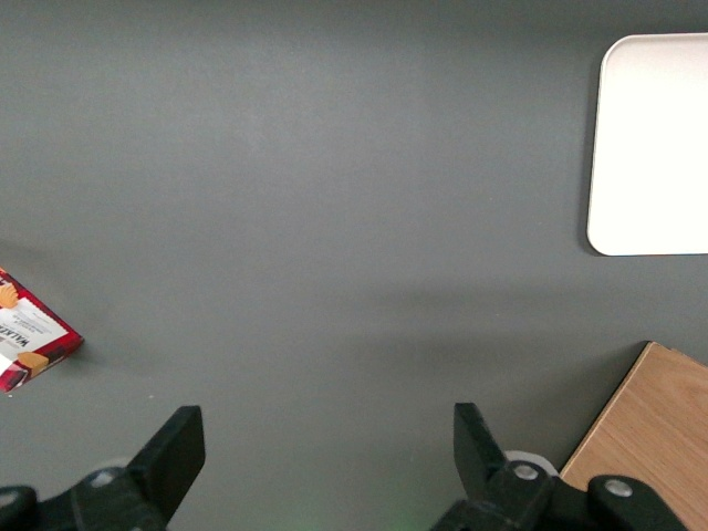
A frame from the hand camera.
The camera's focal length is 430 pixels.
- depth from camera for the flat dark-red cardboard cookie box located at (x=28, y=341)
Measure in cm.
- 53.6 cm
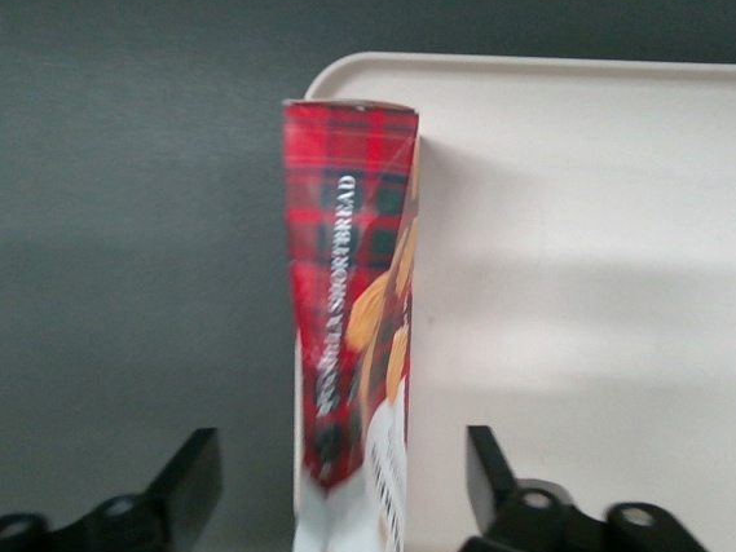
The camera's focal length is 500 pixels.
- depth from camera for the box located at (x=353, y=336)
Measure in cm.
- 15.3 cm
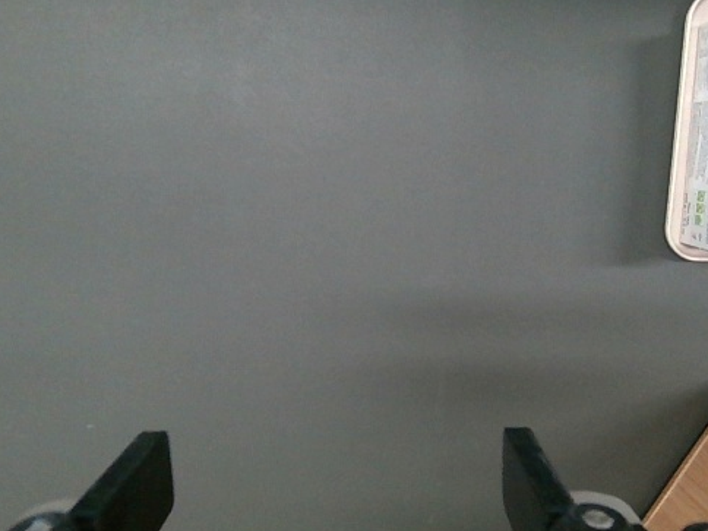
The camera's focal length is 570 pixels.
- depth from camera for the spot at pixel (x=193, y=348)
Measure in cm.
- 61.3 cm
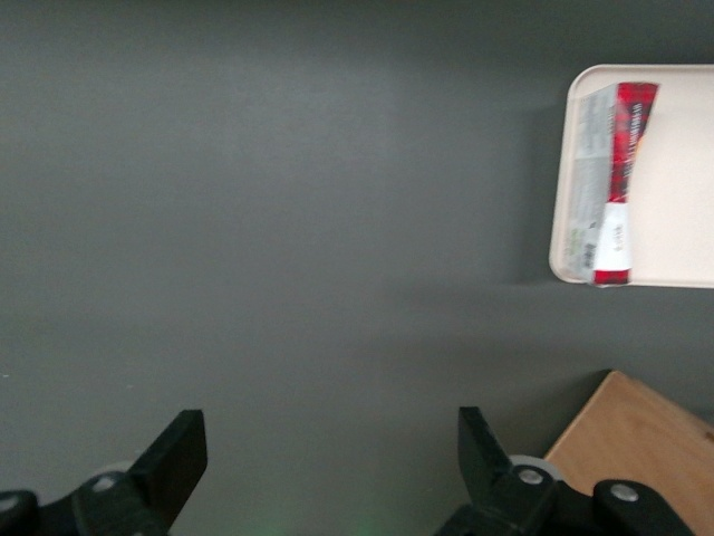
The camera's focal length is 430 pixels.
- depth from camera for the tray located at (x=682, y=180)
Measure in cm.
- 53.4 cm
